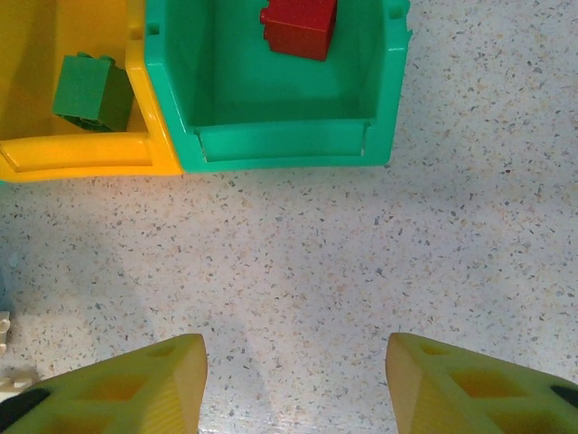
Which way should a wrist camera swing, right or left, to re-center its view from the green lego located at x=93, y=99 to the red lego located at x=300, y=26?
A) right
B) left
A
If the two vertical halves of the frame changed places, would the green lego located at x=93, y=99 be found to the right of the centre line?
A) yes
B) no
A
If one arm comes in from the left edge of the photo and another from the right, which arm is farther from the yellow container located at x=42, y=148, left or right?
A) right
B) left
A
